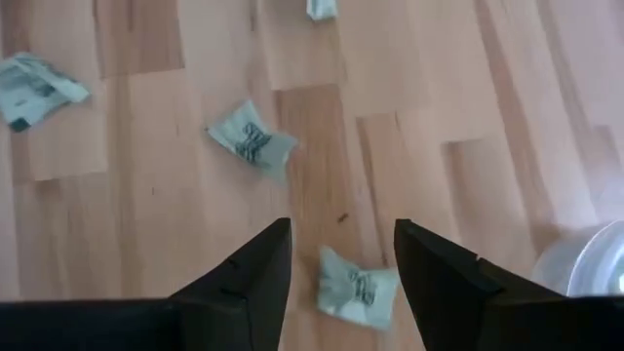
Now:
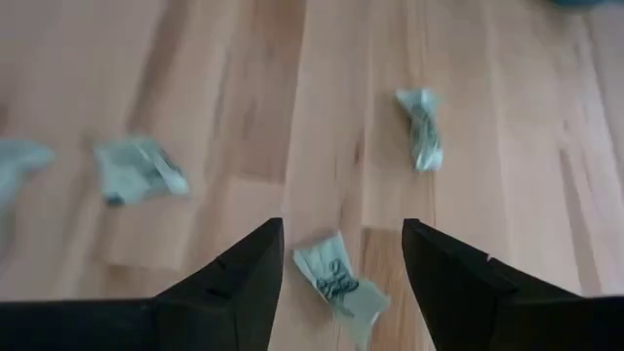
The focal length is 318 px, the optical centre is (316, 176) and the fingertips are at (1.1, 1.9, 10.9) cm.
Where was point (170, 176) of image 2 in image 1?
[63, 86]
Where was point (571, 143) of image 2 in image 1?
out of view
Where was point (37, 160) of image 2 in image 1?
out of view
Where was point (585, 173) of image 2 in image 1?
out of view
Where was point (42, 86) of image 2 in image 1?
out of view
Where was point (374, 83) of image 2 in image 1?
out of view
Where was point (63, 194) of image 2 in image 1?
out of view
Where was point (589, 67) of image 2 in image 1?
out of view
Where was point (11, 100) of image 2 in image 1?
out of view
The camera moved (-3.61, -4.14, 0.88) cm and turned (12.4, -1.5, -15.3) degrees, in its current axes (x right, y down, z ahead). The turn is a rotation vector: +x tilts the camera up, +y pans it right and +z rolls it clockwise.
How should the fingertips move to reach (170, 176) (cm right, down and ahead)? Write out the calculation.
In image 1: (63, 86)
Lens distortion: small
Without the rotation = (63, 86) rotated by (-12.4, 1.5, 15.3) degrees = (111, 100)
Shift in y = 100 - 176 = -76 px
Pixels from centre = 100 - 176 = -76 px
Depth = (focal length * move down - pixels from centre * move ahead) / shift = (318 * (-4.14) - (-76) * 0.88) / (-76) = (-1316.52 - (-66.88)) / (-76) = -1249.64 / (-76) = 16.4 cm
Right of the camera = (x - centre x) * depth / focal length = (170 - 316) * 16.4 / 318 = -7.5 cm
Down from the camera = (y - centre y) * depth / focal length = (176 - 176) * 16.4 / 318 = 0.0 cm
From the fingertips = (right, down, depth) - fingertips = (-7.5, 0.0, 16.4) - (1.1, 1.9, 10.9) = (-8.6, -1.9, 5.5) cm
Between the fingers? no
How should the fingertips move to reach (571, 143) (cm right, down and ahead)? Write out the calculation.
In image 1: out of view, so can't triangulate
Depth ≈ 21.3 cm
Right of the camera ≈ 17.3 cm
Down from the camera ≈ -2.2 cm
From the fingertips = (right, down, depth) - fingertips = (17.3, -2.2, 21.3) - (1.1, 1.9, 10.9) = (16.2, -4.1, 10.4) cm
Between the fingers? no
